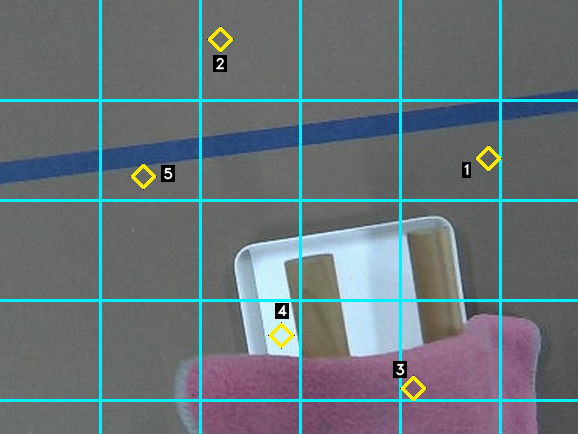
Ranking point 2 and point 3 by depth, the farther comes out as point 2.
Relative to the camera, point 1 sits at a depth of 13.0 in.
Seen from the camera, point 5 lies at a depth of 13.2 in.
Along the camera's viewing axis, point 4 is 13.2 in out.
